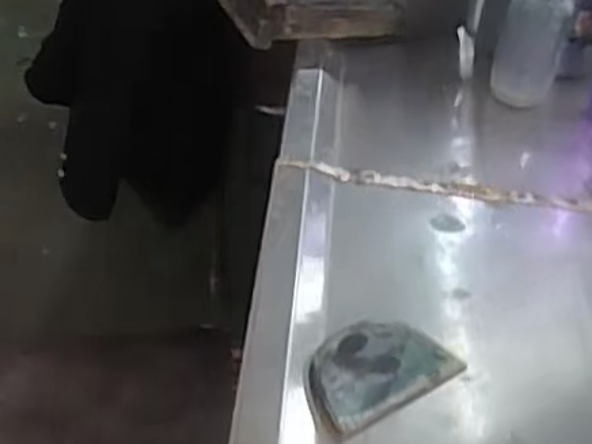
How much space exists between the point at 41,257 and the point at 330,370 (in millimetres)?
1327

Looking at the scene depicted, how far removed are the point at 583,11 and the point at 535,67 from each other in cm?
8.2

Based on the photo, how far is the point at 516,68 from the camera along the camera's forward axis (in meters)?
0.753

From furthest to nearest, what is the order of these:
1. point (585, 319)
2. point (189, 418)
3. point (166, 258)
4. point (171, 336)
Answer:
1. point (166, 258)
2. point (171, 336)
3. point (189, 418)
4. point (585, 319)

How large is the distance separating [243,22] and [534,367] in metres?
0.405

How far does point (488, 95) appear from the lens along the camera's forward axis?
2.485 feet

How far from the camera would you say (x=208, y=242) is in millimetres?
1611

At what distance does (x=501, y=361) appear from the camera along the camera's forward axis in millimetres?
629

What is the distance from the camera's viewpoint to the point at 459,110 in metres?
0.758

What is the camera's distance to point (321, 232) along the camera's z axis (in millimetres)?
641

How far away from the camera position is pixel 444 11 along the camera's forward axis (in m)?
0.841

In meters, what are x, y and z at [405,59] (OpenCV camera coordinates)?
(0.104, -0.155, 0.819)

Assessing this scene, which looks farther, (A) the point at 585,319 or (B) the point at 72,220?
(B) the point at 72,220

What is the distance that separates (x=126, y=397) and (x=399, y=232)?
0.679 meters

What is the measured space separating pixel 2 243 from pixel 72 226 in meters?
0.154

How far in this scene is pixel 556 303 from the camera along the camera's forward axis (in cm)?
62.6

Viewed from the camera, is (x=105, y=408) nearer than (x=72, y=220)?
Yes

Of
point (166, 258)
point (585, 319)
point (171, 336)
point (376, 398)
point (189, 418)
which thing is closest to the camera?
point (376, 398)

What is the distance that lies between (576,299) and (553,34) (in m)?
0.240

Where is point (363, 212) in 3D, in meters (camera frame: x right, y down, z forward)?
(0.050, -0.007, 0.637)

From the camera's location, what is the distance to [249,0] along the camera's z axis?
780mm

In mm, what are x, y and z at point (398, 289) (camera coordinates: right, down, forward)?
(74, 49, 628)

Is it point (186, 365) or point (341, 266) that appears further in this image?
point (186, 365)
